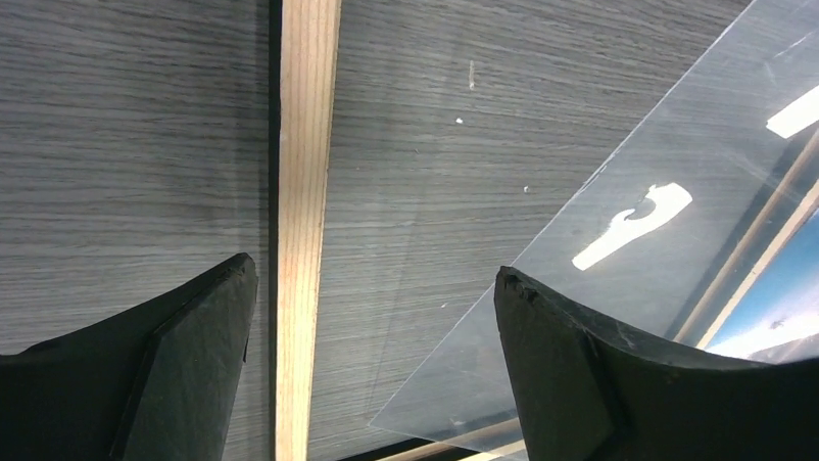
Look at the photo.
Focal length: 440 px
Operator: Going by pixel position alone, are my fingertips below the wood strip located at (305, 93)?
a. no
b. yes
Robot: b
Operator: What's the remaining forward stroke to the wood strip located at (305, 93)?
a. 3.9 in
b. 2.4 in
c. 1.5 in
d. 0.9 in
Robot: c
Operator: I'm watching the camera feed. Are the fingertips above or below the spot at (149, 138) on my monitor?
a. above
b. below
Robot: b
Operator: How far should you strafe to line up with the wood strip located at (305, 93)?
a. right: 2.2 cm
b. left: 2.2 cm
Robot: b
